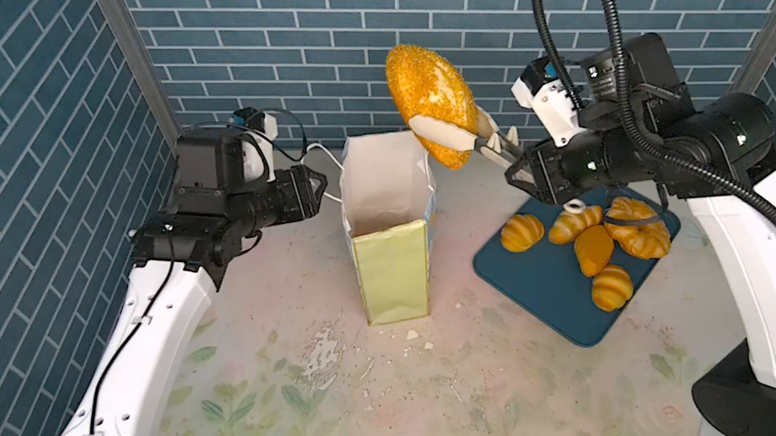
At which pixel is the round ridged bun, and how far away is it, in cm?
(521, 234), 104.8 cm
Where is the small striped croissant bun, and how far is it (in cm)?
(613, 286), 97.8 cm
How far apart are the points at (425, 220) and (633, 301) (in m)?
0.457
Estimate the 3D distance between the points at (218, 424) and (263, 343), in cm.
14.5
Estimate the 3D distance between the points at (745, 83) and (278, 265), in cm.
99.8
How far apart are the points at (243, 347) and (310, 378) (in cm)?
13.2
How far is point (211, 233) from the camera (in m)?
0.521
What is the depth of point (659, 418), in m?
0.870
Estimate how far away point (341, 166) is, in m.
0.841
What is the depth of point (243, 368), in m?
0.922
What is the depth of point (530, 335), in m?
0.965
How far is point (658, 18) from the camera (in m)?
1.030
